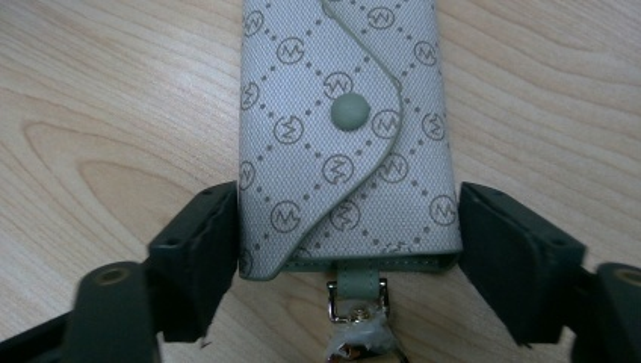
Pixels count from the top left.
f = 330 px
What's the distance to pixel (94, 120) from the camera position? Roughly is fine.
Answer:
Close to 12 cm.
Is the grey monogrammed fabric key pouch at (348, 136) more distant from the camera than 15 cm? Answer yes or no.
Answer:
no
Depth-wise, pixel (244, 176) or pixel (53, 292): which comes first?
Answer:
Pixel (244, 176).
Estimate depth: pixel (97, 26). Roughly is fine.
Answer:
Maybe 13 cm.
Estimate the distance between the camera and pixel (342, 265). Roughly is fine.
Answer:
10 cm, roughly.
What's the length of the vector from pixel (53, 292) to the grey monogrammed fabric key pouch at (348, 136)? Roughly is fine.
Answer:
approx 11 cm
